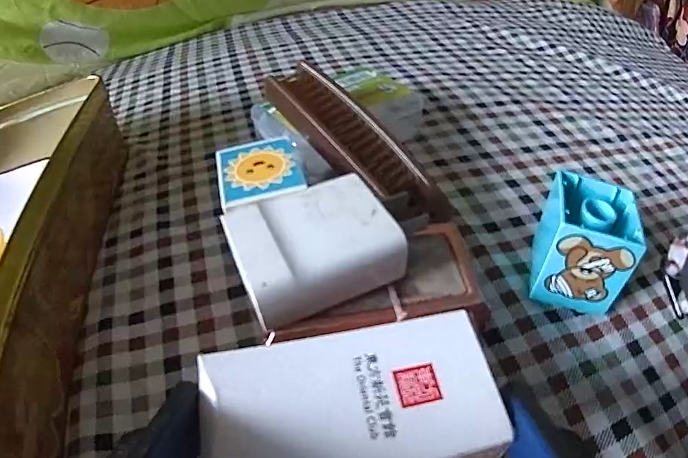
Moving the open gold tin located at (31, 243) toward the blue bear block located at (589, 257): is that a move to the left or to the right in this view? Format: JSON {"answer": "right"}
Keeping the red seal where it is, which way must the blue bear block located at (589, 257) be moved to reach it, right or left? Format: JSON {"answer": "left"}
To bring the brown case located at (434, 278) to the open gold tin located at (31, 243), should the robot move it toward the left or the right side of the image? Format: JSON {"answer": "left"}
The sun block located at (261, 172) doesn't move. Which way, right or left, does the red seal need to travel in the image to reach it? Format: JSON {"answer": "left"}
